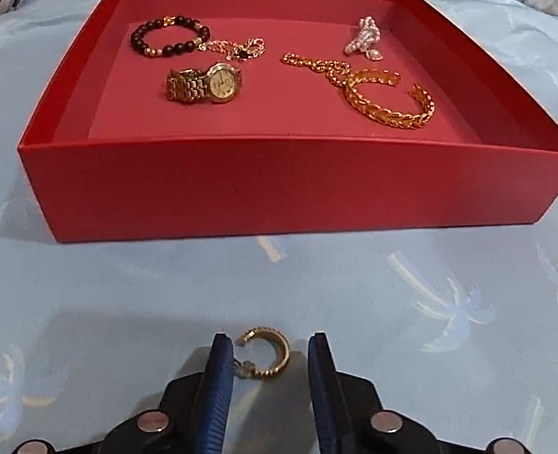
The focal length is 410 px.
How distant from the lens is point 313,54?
0.278 meters

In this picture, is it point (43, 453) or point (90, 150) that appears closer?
point (43, 453)

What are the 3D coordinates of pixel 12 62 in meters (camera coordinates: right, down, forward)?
(-0.203, -0.128, 0.243)

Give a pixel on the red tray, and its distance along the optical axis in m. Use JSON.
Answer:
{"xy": [302, 187], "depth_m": 0.144}

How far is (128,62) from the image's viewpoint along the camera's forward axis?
0.804 ft

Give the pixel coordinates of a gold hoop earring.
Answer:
(282, 356)

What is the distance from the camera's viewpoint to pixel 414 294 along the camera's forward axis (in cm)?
15.3

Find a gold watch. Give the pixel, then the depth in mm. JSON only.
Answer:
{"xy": [206, 84], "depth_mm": 212}

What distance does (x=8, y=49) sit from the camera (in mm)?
255

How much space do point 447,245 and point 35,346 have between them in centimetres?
17.3

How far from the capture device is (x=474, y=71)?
0.764 ft

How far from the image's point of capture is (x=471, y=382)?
130mm

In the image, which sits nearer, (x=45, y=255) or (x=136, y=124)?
(x=45, y=255)

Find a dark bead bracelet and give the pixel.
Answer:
[170,34]

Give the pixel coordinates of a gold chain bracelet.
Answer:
(391, 101)

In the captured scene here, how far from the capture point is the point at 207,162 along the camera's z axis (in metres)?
0.129

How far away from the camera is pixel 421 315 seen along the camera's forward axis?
0.483 ft

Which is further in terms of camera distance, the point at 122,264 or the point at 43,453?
the point at 122,264

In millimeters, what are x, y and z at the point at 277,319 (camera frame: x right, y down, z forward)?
(-1, 32, 139)

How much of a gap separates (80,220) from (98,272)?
2.1 centimetres

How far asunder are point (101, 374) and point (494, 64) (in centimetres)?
26.1

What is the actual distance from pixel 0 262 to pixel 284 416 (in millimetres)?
124
